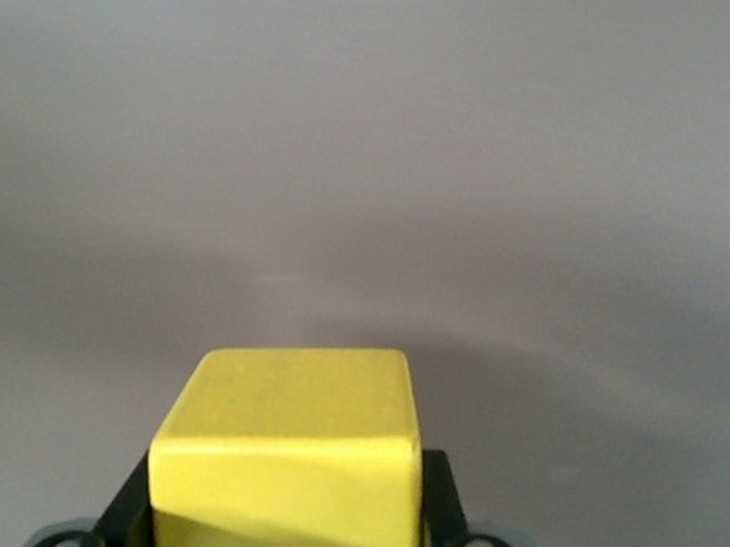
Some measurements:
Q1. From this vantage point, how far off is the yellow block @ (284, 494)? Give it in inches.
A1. ~5.1 in

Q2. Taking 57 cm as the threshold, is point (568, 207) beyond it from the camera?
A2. no

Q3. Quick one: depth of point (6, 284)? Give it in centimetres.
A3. ~27.7 cm

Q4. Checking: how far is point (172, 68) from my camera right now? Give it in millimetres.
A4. ~249 mm

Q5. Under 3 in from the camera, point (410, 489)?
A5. no

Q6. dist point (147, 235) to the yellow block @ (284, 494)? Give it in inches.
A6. ~6.4 in

